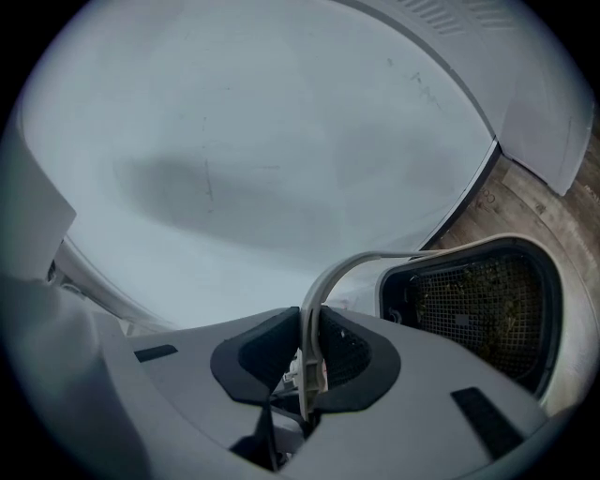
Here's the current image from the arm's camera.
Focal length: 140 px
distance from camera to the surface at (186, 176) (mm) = 210
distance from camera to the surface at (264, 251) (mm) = 393
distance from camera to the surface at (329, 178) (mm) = 269
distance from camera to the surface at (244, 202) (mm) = 275
